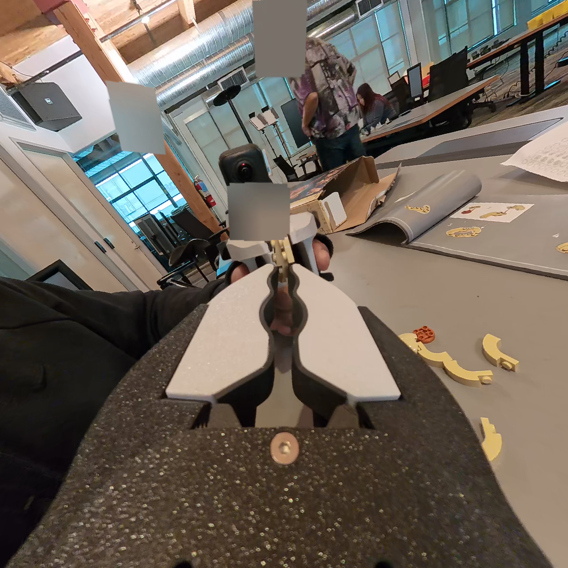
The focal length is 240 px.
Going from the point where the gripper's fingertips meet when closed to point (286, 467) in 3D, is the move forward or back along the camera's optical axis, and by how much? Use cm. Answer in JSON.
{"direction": "back", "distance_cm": 9.7}

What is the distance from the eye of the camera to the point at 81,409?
23.4 centimetres

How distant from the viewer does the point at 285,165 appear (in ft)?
13.838

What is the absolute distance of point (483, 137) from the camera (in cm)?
51.7

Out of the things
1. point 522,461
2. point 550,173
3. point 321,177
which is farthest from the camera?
point 321,177

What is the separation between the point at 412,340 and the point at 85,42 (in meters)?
3.597

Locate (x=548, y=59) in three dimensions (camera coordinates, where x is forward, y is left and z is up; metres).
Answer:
(4.231, -4.698, 3.989)

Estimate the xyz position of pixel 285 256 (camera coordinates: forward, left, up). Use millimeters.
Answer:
(127, -1, 15)

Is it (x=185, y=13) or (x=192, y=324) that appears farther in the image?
(x=185, y=13)

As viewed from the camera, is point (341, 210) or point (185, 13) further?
point (185, 13)

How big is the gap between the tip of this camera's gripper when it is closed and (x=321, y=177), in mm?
573

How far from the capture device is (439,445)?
0.178 ft

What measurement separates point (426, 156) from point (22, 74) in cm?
506.5

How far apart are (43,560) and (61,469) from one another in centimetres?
24.0

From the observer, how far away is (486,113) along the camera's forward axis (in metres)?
3.793

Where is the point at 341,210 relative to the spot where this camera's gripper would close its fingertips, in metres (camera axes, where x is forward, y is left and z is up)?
(0.337, -0.116, 0.140)

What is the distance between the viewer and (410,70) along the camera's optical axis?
270.4 cm

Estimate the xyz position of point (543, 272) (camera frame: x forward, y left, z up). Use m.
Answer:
(0.192, -0.209, 0.009)

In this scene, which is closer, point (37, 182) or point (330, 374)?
point (330, 374)

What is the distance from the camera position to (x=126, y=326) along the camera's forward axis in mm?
340

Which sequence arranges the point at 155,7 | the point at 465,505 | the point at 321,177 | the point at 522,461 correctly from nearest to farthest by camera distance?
the point at 465,505 → the point at 522,461 → the point at 321,177 → the point at 155,7

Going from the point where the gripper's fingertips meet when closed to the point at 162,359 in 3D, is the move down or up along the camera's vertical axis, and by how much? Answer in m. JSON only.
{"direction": "down", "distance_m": 0.032}

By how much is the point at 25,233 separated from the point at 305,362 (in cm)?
312.5

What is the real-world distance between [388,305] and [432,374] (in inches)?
7.52

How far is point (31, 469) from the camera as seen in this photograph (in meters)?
0.181

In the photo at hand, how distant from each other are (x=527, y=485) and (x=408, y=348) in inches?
4.30

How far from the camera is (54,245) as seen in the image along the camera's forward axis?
2365mm
